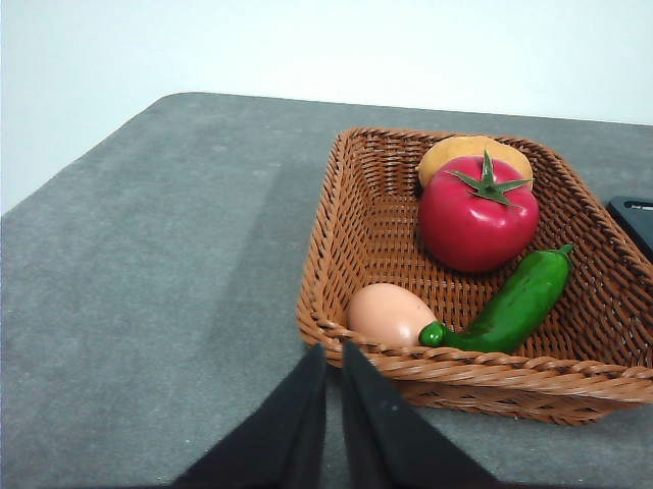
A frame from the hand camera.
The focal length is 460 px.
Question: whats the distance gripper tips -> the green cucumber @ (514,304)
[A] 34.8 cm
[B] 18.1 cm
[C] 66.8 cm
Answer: B

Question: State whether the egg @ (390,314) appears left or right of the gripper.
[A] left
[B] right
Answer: B

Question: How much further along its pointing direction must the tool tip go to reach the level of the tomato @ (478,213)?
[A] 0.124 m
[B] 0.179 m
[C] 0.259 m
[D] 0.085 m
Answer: B

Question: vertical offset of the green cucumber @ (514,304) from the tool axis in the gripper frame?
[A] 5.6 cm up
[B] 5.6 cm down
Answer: B

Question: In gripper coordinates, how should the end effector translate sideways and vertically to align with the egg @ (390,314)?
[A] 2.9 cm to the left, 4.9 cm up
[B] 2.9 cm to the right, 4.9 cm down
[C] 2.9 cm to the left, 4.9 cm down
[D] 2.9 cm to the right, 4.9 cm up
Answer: B

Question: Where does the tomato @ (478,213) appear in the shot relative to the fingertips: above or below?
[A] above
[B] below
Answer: A

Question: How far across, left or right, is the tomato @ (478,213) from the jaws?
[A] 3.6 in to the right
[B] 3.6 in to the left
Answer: A

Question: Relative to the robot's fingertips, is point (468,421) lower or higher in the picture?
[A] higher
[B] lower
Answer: B

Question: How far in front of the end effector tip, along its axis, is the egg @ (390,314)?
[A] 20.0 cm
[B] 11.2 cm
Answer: B

